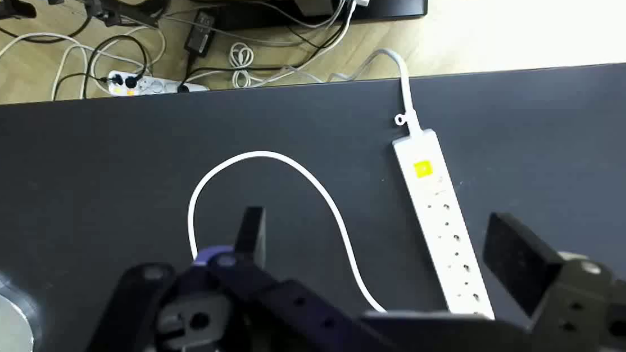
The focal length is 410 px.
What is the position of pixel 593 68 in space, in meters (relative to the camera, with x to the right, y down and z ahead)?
(0.328, -0.126, 0.494)

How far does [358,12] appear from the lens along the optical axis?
1.21 meters

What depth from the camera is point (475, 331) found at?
0.09 m

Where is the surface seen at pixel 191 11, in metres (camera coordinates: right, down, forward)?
(-0.376, -0.510, 1.273)

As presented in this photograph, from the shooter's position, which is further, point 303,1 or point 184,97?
point 303,1

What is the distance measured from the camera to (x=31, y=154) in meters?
0.58

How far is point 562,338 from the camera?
0.08m

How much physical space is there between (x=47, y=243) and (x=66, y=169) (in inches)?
4.84

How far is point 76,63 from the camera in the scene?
134.7 cm

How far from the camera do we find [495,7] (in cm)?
120.2

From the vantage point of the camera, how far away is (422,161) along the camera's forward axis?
0.51 metres

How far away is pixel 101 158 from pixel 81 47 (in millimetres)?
969

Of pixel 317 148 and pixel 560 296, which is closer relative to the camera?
pixel 560 296

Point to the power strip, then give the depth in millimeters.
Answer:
[447, 230], 519 millimeters

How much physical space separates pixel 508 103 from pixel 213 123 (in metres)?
0.37

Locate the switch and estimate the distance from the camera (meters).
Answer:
(423, 169), 0.507 meters

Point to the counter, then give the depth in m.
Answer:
(107, 188), 0.581 m

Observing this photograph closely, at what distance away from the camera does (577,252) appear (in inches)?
21.26

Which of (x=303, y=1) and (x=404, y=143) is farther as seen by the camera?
(x=303, y=1)

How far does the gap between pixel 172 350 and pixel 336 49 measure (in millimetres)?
1242
